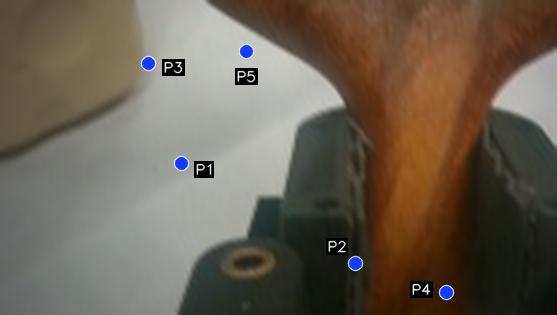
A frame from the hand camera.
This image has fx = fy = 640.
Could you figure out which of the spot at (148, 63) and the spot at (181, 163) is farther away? Farther: the spot at (148, 63)
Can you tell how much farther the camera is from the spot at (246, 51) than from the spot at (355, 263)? 22.9cm, approximately.
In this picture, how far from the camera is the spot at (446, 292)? Around 8.1cm.
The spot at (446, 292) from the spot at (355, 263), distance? Close to 1.8cm.
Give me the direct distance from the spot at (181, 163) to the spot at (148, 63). My estimate is 6.5cm.
